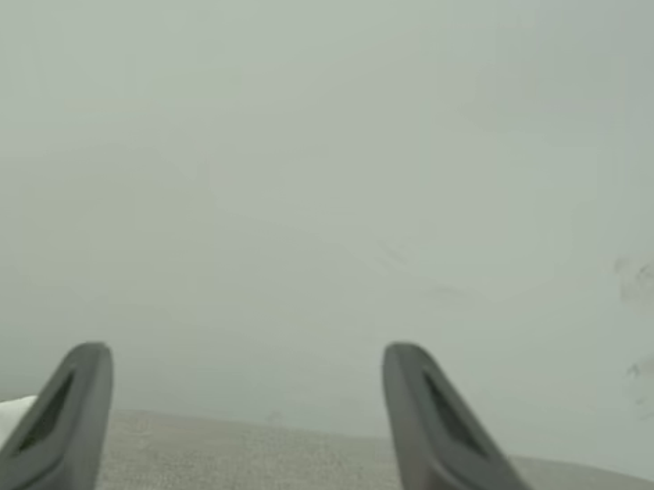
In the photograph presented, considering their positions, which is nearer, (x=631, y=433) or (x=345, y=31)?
(x=345, y=31)

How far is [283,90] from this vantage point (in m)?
0.603

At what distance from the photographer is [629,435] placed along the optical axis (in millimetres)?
696

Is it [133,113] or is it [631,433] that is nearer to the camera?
[133,113]

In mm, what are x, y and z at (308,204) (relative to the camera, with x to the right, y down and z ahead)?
(-18, -36, 627)

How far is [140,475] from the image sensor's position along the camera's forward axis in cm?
37.7

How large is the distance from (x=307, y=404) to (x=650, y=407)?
33.7cm

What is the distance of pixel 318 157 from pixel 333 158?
0.014 metres

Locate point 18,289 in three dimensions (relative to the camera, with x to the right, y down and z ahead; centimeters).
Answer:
(-30.4, 4.2, 63.3)

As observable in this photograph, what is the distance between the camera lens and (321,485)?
40.7 centimetres

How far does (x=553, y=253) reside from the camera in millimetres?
648

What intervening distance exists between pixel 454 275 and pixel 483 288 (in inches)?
1.19

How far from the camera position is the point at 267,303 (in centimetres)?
64.7

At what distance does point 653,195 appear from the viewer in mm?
639

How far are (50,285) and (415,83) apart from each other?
386 mm

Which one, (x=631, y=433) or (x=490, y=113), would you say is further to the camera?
(x=631, y=433)

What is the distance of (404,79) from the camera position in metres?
0.606

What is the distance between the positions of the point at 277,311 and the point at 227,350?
0.065 metres

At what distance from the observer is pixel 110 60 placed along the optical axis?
59.0 centimetres

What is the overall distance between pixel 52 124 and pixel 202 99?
139mm

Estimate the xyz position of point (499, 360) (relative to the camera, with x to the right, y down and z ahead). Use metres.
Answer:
(0.165, 0.113, 0.671)
